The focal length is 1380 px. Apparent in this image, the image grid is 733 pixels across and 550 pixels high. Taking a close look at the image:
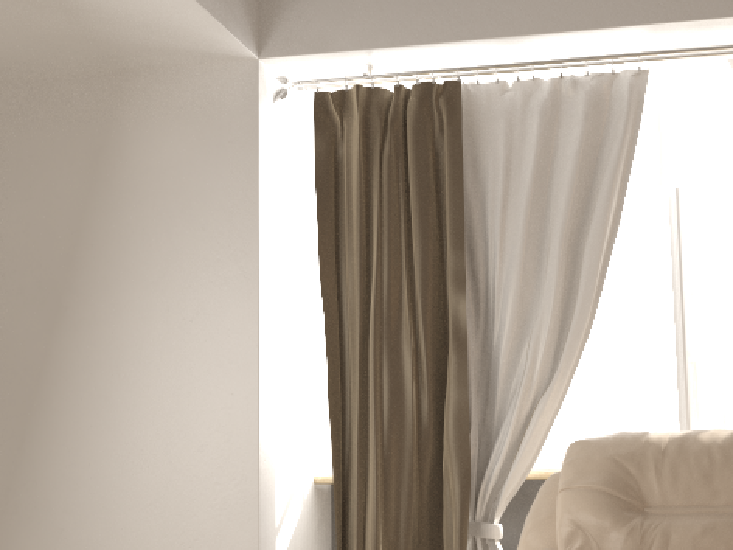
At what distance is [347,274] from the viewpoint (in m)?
4.96

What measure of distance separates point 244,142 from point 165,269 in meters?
0.54

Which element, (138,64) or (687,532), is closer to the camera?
(687,532)

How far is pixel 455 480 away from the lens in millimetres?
4738

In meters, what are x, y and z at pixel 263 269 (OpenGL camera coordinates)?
(-0.37, 0.02, -4.97)

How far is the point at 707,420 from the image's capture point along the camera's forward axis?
17.6 feet

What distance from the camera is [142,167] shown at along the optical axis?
5.10 m

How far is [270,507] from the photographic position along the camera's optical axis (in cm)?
491

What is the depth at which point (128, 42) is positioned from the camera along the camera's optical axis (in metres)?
4.86

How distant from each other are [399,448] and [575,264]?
2.95 feet

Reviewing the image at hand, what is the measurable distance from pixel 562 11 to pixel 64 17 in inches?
66.6

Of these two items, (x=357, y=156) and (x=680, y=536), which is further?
(x=357, y=156)

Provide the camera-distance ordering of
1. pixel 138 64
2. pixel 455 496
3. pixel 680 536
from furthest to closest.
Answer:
pixel 138 64, pixel 455 496, pixel 680 536

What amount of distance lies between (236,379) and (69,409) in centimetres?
64

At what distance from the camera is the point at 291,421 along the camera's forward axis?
17.0ft

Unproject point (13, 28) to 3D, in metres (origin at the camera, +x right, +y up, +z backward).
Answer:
(-1.19, 0.83, -4.71)

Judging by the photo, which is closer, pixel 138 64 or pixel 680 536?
pixel 680 536

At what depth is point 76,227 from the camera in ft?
16.8

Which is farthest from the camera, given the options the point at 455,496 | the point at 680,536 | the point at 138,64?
the point at 138,64

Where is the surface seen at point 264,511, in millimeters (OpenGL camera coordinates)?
(-356, -831, -4846)

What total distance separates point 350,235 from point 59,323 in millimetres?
1115

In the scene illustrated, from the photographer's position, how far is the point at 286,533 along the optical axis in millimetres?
5067

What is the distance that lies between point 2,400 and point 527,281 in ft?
6.44
